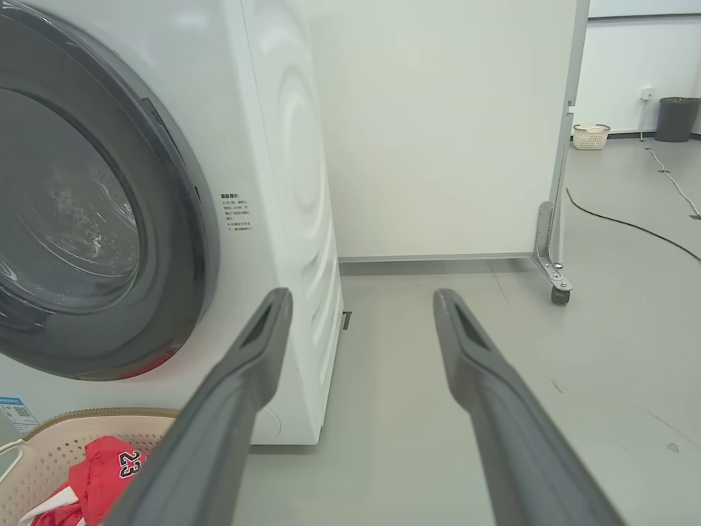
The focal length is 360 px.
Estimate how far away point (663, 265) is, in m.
1.094
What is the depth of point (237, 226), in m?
0.423
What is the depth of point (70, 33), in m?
0.313
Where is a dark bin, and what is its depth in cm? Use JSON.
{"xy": [677, 119], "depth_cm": 235.7}
